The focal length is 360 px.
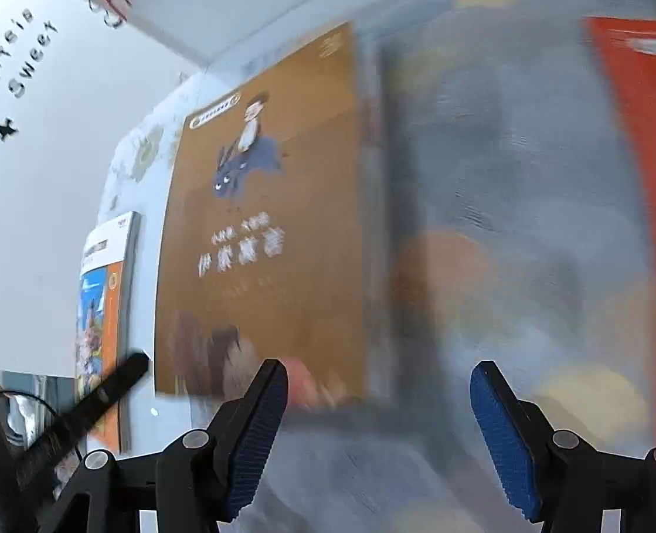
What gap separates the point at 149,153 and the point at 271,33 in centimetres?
22.8

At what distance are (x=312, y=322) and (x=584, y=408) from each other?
0.12 metres

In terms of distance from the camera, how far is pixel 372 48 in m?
0.23

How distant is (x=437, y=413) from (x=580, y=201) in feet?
0.37

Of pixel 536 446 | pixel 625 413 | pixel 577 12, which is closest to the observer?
pixel 536 446

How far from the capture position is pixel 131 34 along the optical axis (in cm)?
135.3

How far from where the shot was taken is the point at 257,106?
0.743 ft

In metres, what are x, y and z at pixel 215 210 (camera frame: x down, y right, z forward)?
(-0.035, -0.071, 0.218)

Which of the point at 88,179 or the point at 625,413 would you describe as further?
the point at 88,179

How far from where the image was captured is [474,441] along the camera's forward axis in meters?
0.13

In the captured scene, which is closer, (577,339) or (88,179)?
(577,339)

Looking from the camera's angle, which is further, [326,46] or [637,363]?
[326,46]

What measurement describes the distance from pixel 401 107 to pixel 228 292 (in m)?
0.14

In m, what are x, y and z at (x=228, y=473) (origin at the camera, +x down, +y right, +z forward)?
(0.044, -0.023, 0.067)

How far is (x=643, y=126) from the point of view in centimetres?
10.7

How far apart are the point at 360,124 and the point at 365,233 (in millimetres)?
59

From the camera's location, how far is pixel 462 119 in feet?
0.56

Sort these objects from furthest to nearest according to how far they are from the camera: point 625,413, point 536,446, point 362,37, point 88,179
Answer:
point 88,179 > point 362,37 > point 625,413 > point 536,446

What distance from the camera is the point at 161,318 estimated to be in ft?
0.74

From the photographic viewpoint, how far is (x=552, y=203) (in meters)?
0.13

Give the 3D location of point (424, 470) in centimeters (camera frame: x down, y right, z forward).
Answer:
(9.3, 4.2, 14.2)

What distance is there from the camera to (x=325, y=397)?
0.459 ft

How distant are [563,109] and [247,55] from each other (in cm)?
32.3
